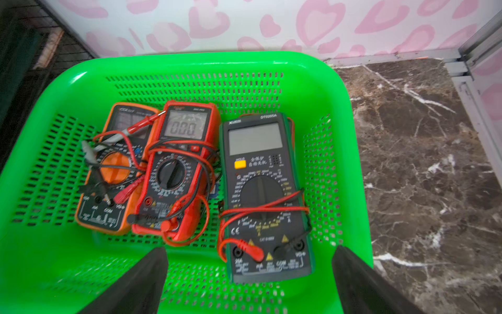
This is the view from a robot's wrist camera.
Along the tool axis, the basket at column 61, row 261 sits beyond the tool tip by 7.0 centimetres.
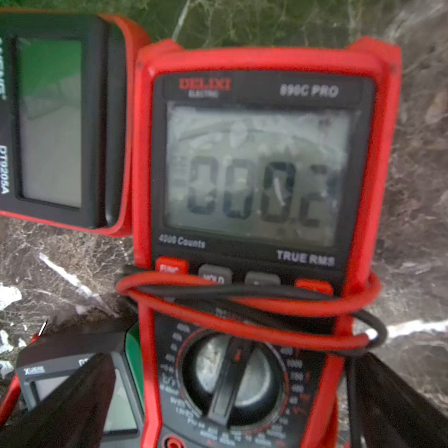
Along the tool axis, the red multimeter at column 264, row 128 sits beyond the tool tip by 1.5 centimetres.
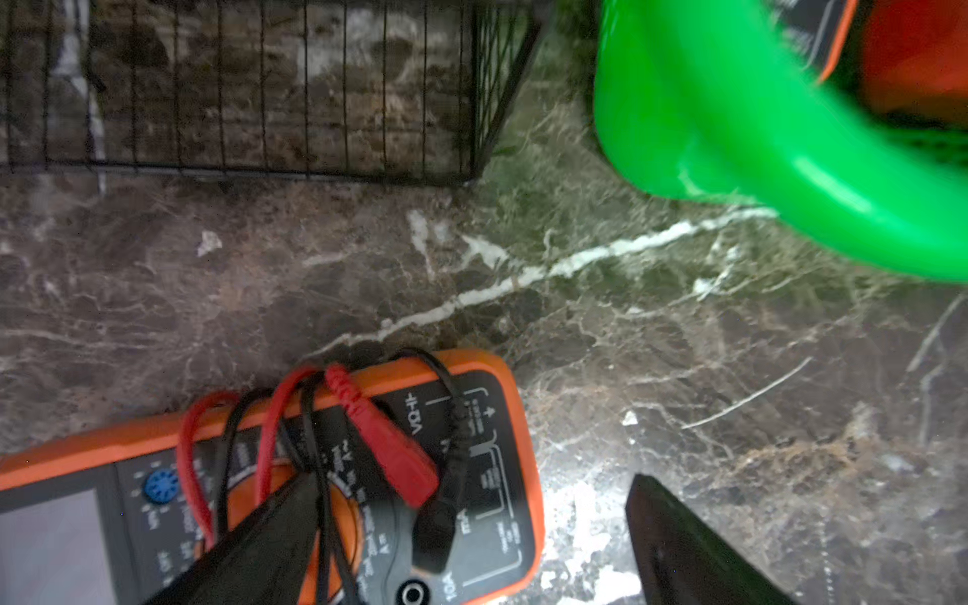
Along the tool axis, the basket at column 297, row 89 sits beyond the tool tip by 9.5 centimetres.
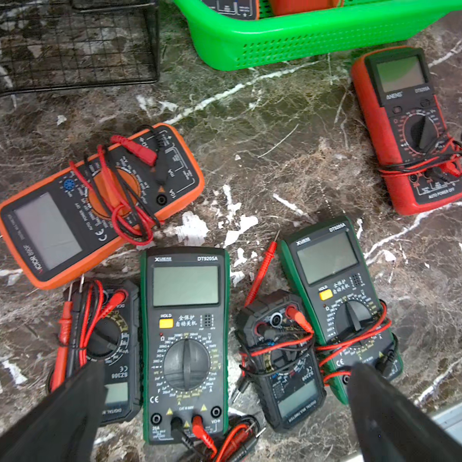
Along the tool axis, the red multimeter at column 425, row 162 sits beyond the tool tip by 22.8 centimetres.
